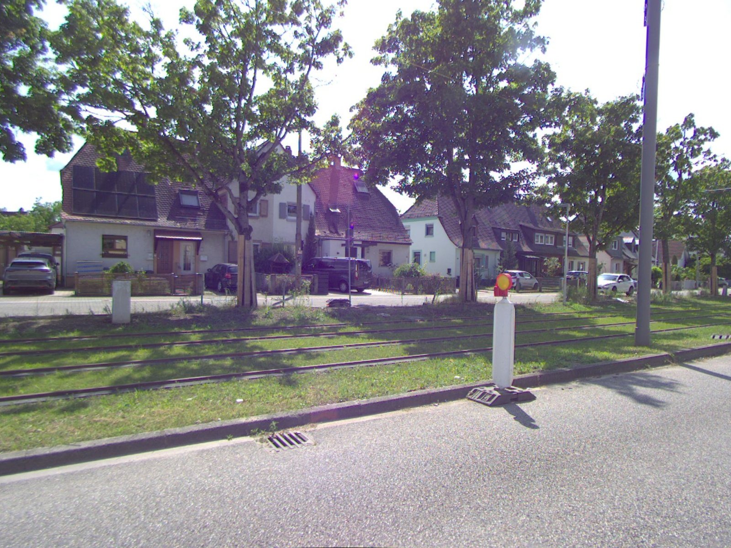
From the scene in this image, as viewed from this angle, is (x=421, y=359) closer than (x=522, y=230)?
Yes

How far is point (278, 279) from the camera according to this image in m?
23.5

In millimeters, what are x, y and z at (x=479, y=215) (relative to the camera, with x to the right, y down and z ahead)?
(11065, -5501, 44621)

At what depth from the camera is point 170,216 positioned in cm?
2602

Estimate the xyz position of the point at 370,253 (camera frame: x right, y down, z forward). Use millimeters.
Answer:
(369, -1467, 33875)

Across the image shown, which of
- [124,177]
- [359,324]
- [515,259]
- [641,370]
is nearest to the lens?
[641,370]

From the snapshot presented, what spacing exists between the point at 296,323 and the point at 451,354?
473cm

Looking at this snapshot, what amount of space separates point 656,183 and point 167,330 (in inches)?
1230

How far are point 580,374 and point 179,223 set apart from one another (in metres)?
23.9

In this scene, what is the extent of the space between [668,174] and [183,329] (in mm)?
32985

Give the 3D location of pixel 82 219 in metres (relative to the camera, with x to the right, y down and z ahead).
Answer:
(-14.97, -2.78, 23.19)

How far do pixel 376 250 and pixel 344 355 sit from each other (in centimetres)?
2659

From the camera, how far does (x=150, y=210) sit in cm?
2541

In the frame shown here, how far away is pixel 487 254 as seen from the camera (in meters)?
42.2

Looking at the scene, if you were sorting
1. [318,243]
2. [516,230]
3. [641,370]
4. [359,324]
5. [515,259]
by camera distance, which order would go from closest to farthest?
[641,370] → [359,324] → [318,243] → [515,259] → [516,230]

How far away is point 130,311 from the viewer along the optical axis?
12045 millimetres

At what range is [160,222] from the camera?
2522cm

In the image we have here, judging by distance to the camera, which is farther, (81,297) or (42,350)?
(81,297)

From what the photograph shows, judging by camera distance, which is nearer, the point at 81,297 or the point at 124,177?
the point at 81,297

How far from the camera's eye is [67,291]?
746 inches

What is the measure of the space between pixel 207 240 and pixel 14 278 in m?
10.7

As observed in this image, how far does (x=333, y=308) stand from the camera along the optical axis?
47.5 ft

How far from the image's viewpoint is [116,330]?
9892 mm
